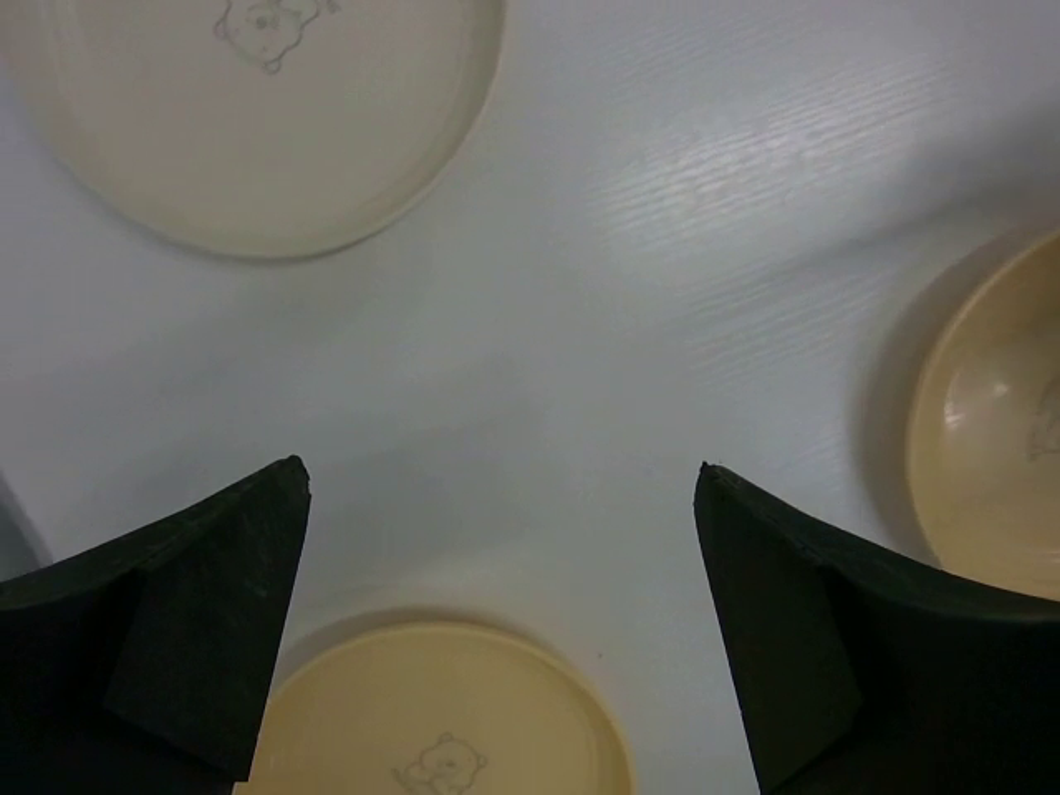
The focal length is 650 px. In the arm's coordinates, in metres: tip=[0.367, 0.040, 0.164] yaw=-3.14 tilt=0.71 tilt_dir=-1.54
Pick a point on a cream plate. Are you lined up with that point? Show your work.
Cream plate: pixel (255, 128)
Spot straight below the gripper: (526, 383)
Gap right in the picture ≈ -0.112 m
Gap up in the picture ≈ 0.110 m
Picture right, in the arm's axes = (cos(yaw), sin(yaw)) = (cos(-3.14), sin(-3.14)) = (-1.000, -0.002)
Picture up, in the arm's axes = (-sin(yaw), cos(yaw)) = (0.002, -1.000)
Move = gap right · picture right + gap up · picture up = -0.112 · (-1.000, -0.002) + 0.110 · (0.002, -1.000) = (0.112, -0.110) m
Goal = tip + move = (0.367, 0.040) + (0.112, -0.110) = (0.479, -0.070) m
Distance to move = √(0.112² + (-0.110)²) = 0.157 m
Lined up (within 0.02 m)? 0.157 ≥ 0.02, so no
